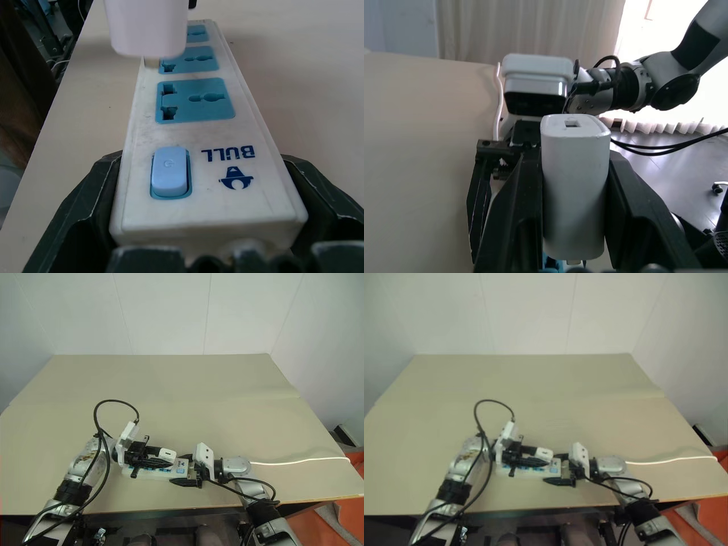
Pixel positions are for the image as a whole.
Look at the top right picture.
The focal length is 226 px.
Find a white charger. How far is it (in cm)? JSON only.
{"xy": [573, 188], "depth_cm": 7.0}
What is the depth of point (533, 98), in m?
0.144
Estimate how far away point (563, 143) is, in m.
0.068
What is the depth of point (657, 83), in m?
0.282
